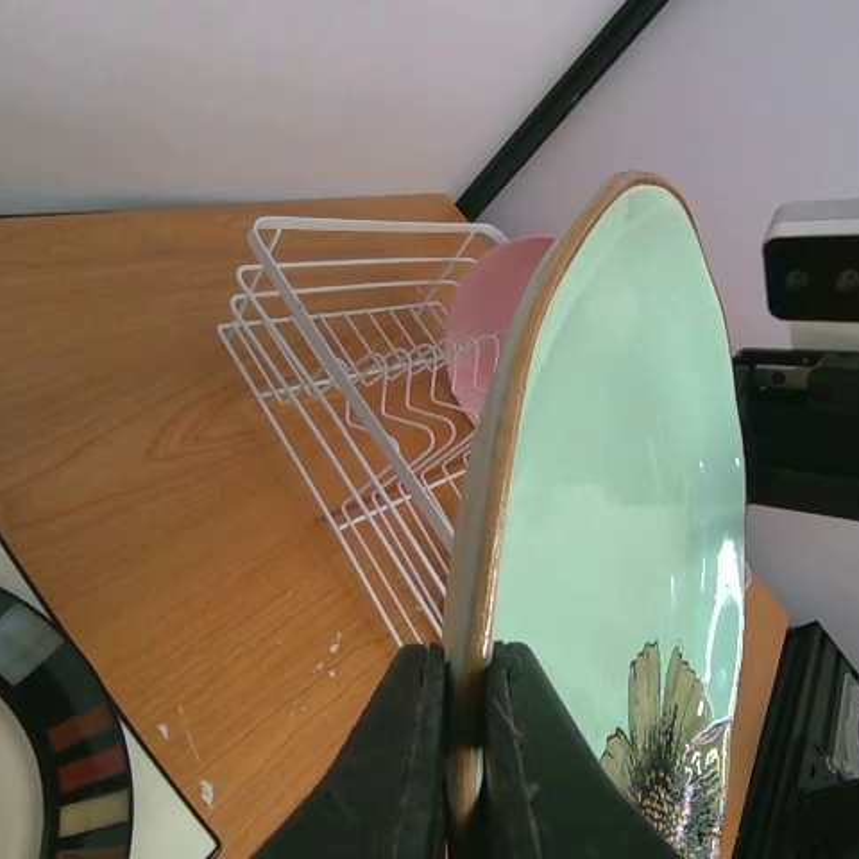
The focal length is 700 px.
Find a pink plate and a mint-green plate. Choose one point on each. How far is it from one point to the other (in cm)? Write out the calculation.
Pink plate: pixel (489, 294), depth ≈ 63.6 cm
Mint-green plate: pixel (596, 550), depth ≈ 16.3 cm
Difference in the image plane ≈ 15.2 cm
Depth difference = 63.6 − 16.3 = 47.3 cm
Total distance = √(difference in the image plane² + depth difference²) = √(15.2² + 47.3²) = 49.7 cm
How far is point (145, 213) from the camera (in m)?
0.558
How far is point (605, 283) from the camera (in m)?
0.154
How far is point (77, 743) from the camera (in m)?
0.302
